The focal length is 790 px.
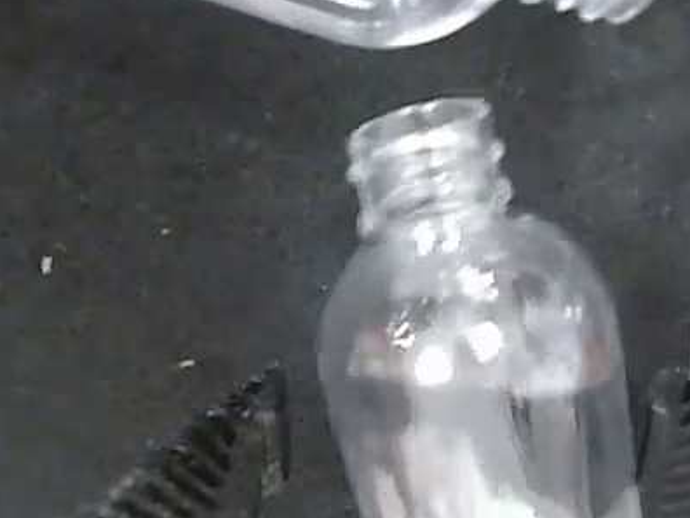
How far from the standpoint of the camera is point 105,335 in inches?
5.40

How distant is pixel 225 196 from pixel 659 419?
73 mm

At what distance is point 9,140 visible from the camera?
0.125m

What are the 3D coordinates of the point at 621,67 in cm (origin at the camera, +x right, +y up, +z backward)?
(4.0, 2.8, -11.6)

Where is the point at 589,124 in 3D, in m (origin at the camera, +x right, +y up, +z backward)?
(0.037, 0.020, -0.119)

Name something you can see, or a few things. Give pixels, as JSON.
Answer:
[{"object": "uncapped bottle", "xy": [480, 471]}]

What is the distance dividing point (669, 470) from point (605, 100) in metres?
0.053

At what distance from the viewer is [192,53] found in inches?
4.68

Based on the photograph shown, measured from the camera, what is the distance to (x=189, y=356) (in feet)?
0.452

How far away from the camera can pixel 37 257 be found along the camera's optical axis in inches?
5.20

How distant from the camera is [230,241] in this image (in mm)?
130

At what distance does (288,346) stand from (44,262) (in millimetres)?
43

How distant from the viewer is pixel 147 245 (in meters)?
0.130

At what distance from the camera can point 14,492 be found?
150mm

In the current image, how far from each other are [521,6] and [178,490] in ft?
0.267

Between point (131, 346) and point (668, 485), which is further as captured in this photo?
point (131, 346)
